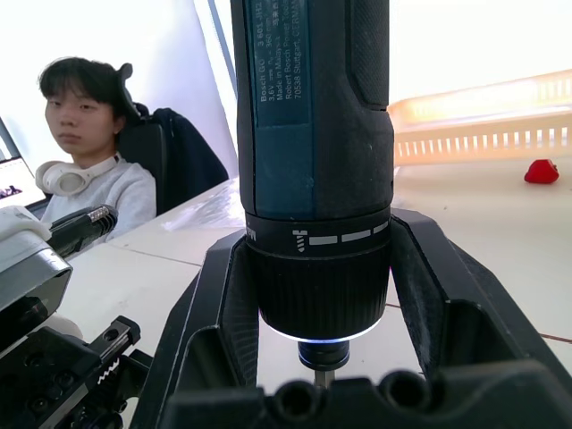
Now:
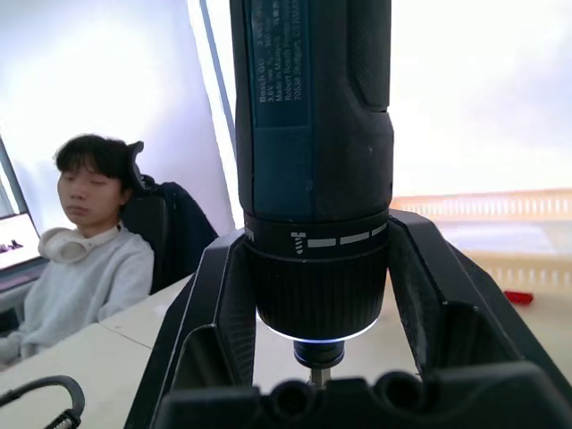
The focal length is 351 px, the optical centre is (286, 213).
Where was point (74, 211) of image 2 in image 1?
[66, 139]
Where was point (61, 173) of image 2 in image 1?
[47, 100]
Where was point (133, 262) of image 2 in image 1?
[135, 189]
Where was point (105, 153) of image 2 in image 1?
[93, 75]
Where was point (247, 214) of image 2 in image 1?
on the gripper
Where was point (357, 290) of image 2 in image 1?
on the gripper
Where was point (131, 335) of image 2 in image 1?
[142, 247]
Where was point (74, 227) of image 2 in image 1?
[69, 158]
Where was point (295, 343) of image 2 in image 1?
on the gripper
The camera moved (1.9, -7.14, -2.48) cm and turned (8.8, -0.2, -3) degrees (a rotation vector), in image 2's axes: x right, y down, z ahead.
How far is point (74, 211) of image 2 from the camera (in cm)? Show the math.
Same point in image 1: (66, 139)
Lens distortion: small
Without the rotation = (66, 139) rotated by (-8.8, 0.2, 3) degrees = (75, 183)
Disparity in y = 183 − 211 = -28 px
Pixels from centre = 183 − 213 = -30 px
Depth = (focal length × move down − pixels from centre × move ahead) / disparity = (351 × (-7.14) − (-30) × (-2.48)) / (-28) = (-2506.14 − 74.4) / (-28) = -2580.54 / (-28) = 92.2 cm
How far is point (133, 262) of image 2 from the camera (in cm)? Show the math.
Same point in image 1: (135, 189)
Lens distortion: small
Without the rotation = (135, 189) rotated by (-8.8, 0.2, 3) degrees = (137, 235)
Disparity in y = 235 − 262 = -27 px
Pixels from centre = 235 − 213 = 22 px
Depth = (focal length × move down − pixels from centre × move ahead) / disparity = (351 × (-7.14) − 22 × (-2.48)) / (-27) = (-2506.14 − (-54.56)) / (-27) = -2451.58 / (-27) = 90.8 cm
